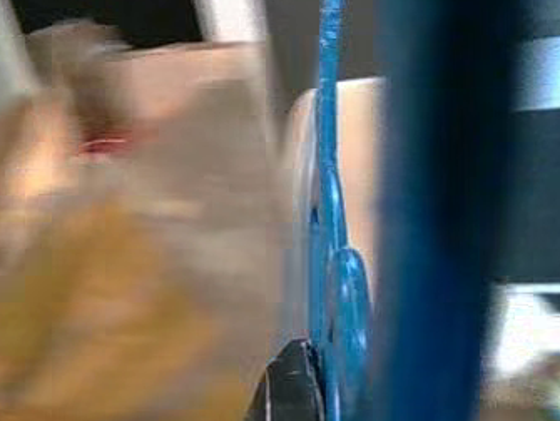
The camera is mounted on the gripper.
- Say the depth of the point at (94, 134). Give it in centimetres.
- 37.1 centimetres
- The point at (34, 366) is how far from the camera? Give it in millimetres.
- 268 millimetres
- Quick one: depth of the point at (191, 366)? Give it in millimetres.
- 309 millimetres
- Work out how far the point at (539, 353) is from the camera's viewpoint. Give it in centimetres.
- 46.3 centimetres
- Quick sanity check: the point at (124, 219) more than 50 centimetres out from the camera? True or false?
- False
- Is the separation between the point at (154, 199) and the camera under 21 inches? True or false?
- True
